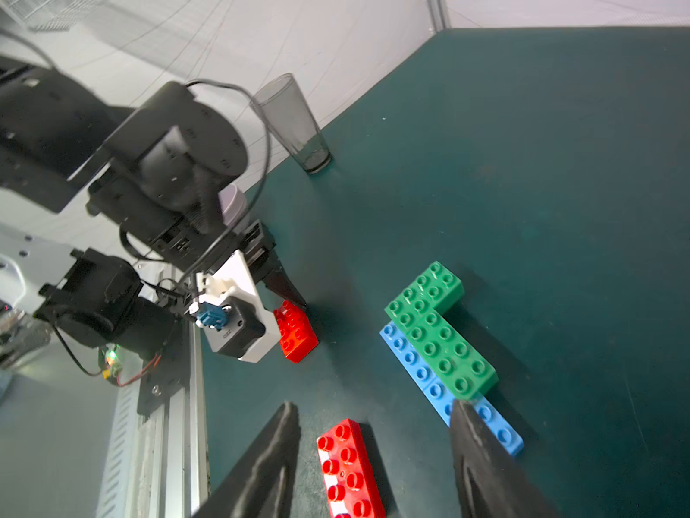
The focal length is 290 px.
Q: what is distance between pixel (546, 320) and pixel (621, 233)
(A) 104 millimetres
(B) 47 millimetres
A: A
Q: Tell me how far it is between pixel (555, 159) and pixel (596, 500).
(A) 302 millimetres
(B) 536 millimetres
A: A
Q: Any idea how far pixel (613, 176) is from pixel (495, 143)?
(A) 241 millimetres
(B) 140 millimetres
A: B
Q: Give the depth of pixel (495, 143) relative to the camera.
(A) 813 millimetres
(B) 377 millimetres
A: B
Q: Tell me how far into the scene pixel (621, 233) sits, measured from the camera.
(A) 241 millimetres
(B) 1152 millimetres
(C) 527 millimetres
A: A
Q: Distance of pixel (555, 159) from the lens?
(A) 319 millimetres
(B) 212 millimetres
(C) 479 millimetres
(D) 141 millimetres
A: A
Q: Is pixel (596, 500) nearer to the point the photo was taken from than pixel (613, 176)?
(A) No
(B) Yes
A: B
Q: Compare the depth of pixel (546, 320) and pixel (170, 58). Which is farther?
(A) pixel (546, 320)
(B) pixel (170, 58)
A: B
